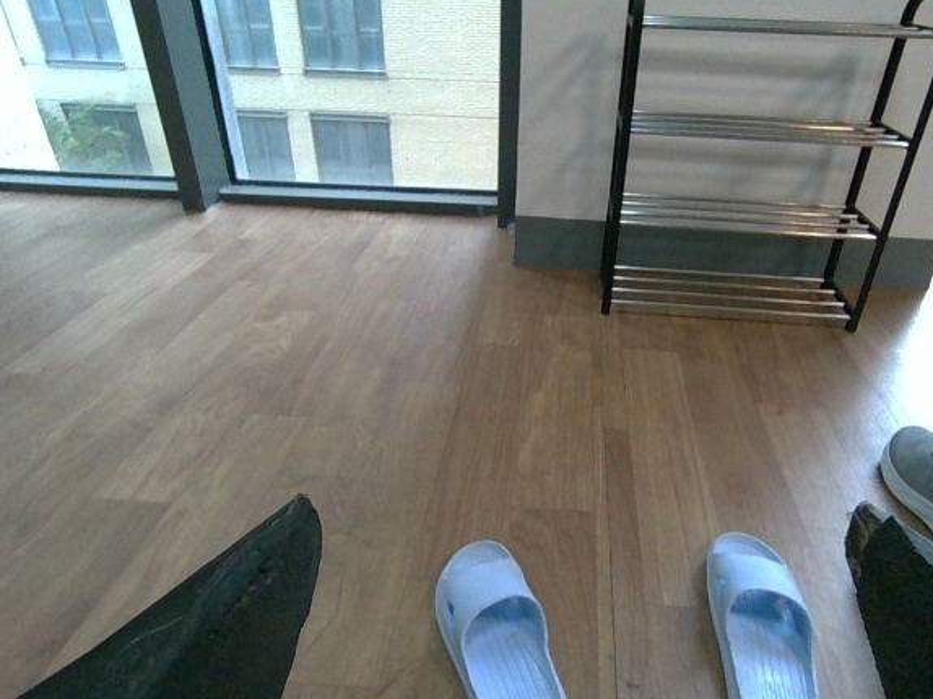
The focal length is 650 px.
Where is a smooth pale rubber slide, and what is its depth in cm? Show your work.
Location: (759, 616)
Endpoints: (720, 653), (811, 635)
Size in the image = √((811 − 720)² + (653 − 635)²) = 93 px
Actual size ≈ 9.1 cm
Distance = focal length × actual size / size in the image = 650 × 9.1 / 93 = 63.6 cm
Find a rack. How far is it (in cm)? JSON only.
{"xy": [821, 299], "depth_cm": 133.9}
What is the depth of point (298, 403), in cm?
99.3
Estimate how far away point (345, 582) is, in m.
0.709
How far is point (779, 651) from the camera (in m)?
0.608
